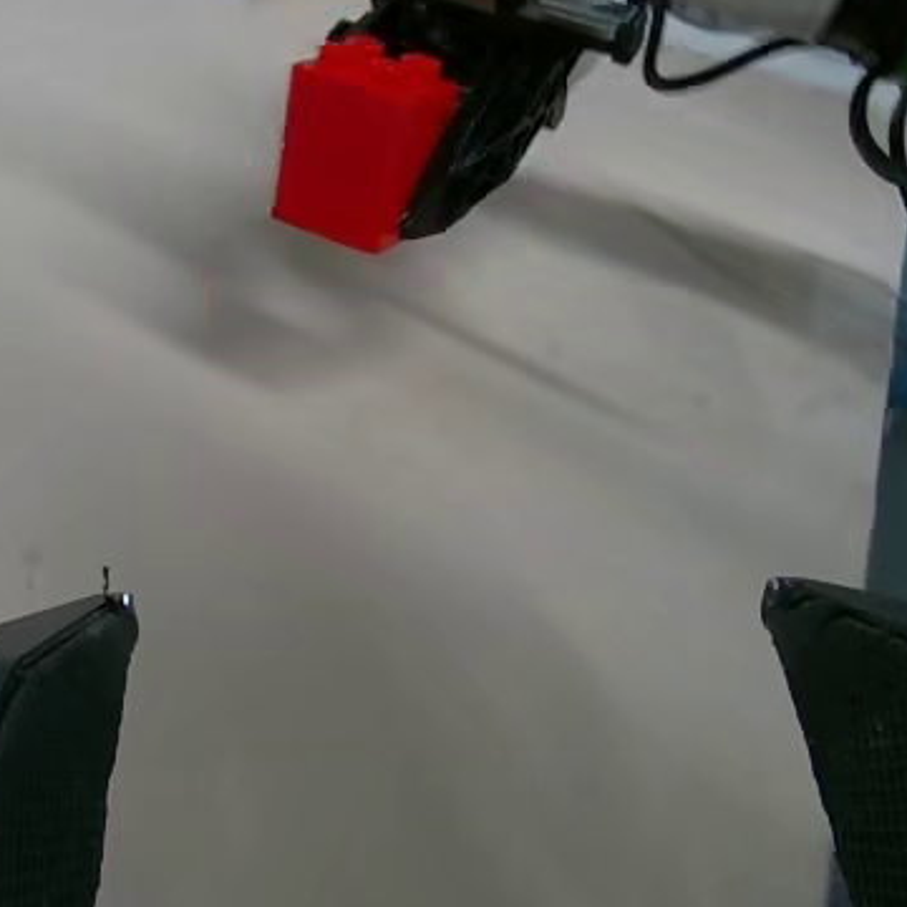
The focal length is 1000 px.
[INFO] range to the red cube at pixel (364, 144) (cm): 24.1
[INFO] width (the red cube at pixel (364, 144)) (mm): 38
